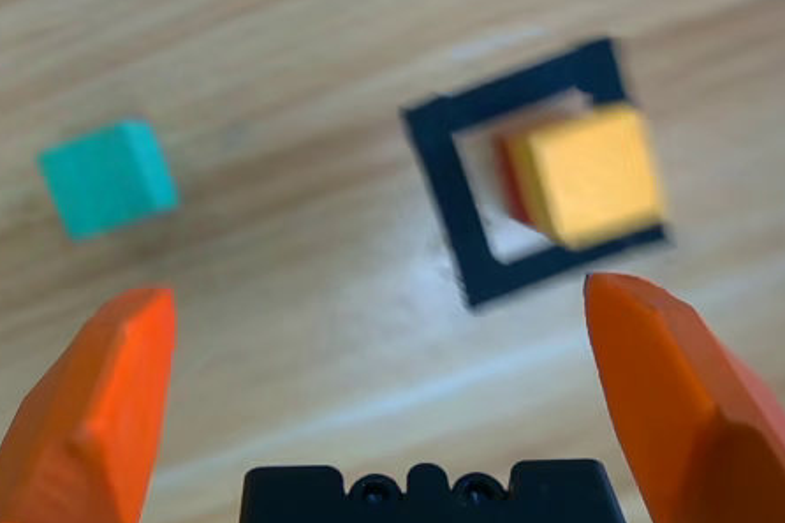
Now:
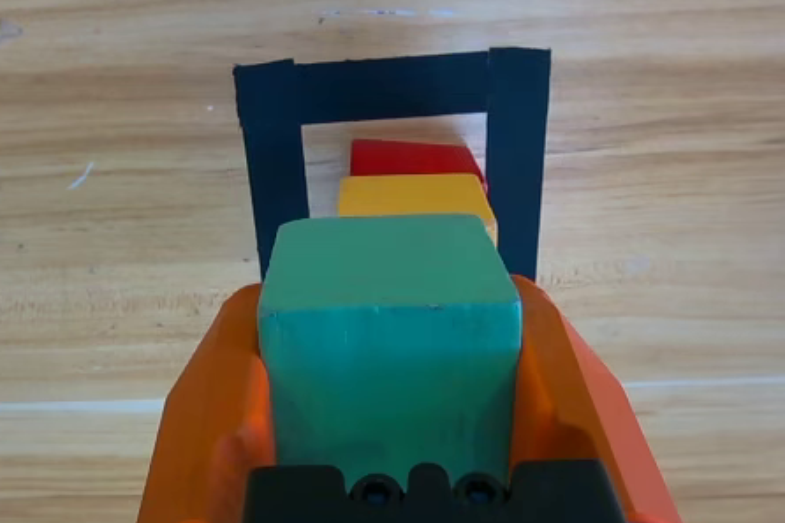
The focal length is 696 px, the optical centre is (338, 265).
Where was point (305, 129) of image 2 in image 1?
[455, 135]
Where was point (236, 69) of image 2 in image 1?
[406, 113]
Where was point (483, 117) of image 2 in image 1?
[579, 92]
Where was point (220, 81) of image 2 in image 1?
[391, 121]
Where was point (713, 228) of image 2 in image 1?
[775, 124]
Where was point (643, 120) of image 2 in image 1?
[693, 61]
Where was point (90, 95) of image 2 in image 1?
[302, 158]
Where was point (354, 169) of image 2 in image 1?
[503, 151]
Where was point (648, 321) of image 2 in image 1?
[756, 212]
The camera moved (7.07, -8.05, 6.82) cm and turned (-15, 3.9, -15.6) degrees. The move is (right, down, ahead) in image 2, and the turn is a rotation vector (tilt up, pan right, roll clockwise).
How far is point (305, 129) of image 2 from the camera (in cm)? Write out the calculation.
In image 1: (455, 135)
Lens distortion: small
Without the rotation = (455, 135) rotated by (15, -3.9, 15.6) degrees = (473, -29)
Disparity in x = 473 - 305 = 168 px
Pixels from centre = 473 - 338 = 135 px
Depth = (focal length × move right - pixels from centre × move ahead) / disparity = (696 × 7.07 - 135 × 6.82) / 168 = (4920.72 - 920.7) / 168 = 4000.02 / 168 = 23.8 cm
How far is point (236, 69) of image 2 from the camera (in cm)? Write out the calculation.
In image 1: (406, 113)
Lens distortion: small
Without the rotation = (406, 113) rotated by (15, -3.9, 15.6) degrees = (431, -70)
Disparity in x = 431 - 236 = 195 px
Pixels from centre = 431 - 338 = 93 px
Depth = (focal length × move right - pixels from centre × move ahead) / disparity = (696 × 7.07 - 93 × 6.82) / 195 = (4920.72 - 634.26) / 195 = 4286.46 / 195 = 22.0 cm
